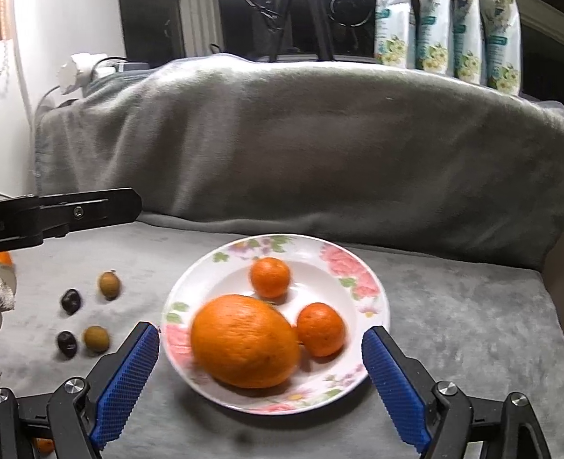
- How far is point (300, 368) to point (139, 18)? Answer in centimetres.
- Somewhere around 101.9 cm.
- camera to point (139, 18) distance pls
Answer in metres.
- Somewhere near 0.655 m.
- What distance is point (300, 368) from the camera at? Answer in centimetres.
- I'd say 19.5 cm.
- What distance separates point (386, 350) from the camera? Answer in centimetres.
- The depth is 9.2 cm.
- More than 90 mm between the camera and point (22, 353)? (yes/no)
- yes
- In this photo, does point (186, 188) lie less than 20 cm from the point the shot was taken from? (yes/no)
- no
